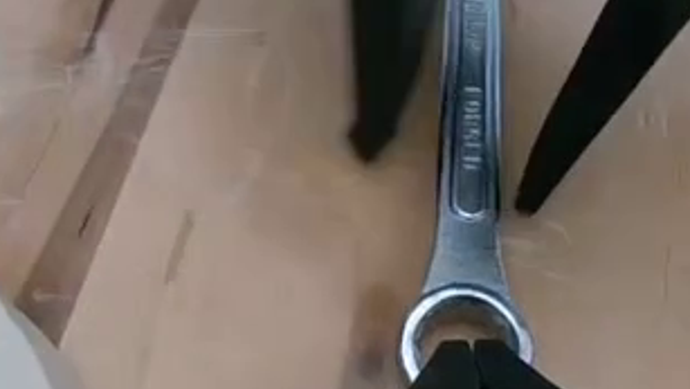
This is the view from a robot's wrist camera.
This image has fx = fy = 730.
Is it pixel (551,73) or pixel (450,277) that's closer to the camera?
pixel (450,277)

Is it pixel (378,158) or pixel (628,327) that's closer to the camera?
pixel (628,327)

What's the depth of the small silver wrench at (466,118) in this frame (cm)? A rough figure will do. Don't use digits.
fifteen centimetres

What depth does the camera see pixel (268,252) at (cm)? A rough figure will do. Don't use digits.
fourteen centimetres

